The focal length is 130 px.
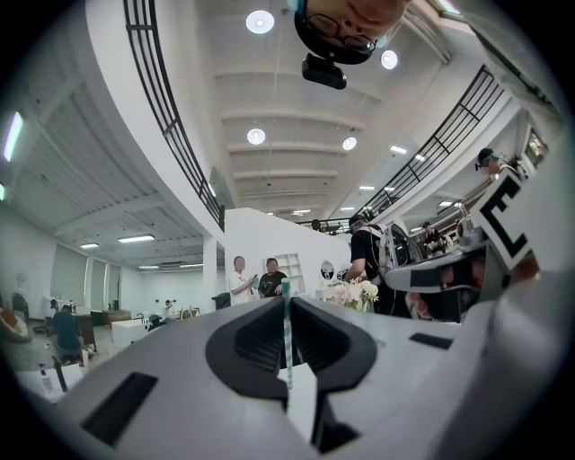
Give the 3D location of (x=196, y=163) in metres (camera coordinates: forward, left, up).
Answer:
(2.542, 2.046, 1.521)

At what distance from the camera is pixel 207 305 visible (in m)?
2.440

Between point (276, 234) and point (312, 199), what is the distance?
20.280 ft

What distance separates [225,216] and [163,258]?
3.655 m

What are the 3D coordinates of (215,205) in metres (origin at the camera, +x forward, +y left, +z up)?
(4.034, 2.317, 0.814)

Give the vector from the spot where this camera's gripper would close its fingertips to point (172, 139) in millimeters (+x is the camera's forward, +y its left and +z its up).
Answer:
(1512, 1928, 1583)

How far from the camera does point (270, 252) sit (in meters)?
4.050

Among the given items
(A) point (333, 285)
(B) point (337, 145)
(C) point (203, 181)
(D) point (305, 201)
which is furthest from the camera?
(D) point (305, 201)

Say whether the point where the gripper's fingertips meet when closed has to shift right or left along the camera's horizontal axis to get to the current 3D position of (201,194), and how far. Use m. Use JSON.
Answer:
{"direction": "left", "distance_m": 2.071}

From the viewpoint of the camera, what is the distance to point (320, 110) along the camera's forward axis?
4.265 meters

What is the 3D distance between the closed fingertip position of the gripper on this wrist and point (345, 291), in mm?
454

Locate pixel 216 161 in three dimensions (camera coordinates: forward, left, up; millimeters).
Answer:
(4025, 2386, 2356)

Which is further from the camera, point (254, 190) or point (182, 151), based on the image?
point (254, 190)

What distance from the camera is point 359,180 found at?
643.9 cm

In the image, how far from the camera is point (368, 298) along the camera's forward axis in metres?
0.441

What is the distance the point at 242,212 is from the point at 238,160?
3103mm

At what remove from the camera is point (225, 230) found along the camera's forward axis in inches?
165.25

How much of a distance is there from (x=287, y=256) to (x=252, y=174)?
189.75 inches

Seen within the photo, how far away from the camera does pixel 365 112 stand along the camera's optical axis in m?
4.334

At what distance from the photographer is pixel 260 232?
4.296 metres

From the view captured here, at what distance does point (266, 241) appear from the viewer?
13.724ft

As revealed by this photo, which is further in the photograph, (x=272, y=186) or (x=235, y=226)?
(x=272, y=186)

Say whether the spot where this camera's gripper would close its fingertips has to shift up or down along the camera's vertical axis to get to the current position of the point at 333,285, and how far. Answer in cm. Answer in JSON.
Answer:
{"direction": "down", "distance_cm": 162.6}

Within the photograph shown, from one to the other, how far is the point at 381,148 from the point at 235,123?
20.271ft

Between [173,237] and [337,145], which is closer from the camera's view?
[173,237]

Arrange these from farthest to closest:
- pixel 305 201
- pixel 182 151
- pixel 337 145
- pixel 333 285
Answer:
pixel 305 201 > pixel 337 145 > pixel 333 285 > pixel 182 151

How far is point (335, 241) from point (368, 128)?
5559 mm
